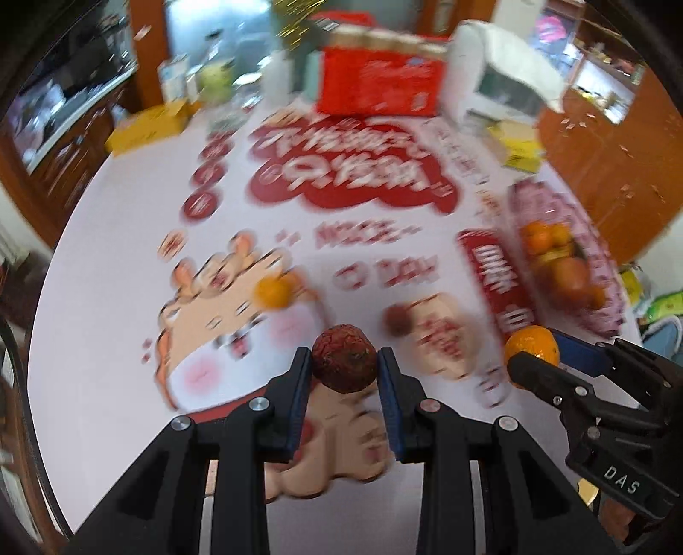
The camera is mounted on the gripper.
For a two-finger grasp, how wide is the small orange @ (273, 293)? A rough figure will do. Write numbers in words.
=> Thirty-five millimetres
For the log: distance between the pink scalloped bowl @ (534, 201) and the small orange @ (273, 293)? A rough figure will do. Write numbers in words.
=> Four hundred fifteen millimetres
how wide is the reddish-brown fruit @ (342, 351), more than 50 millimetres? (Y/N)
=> N
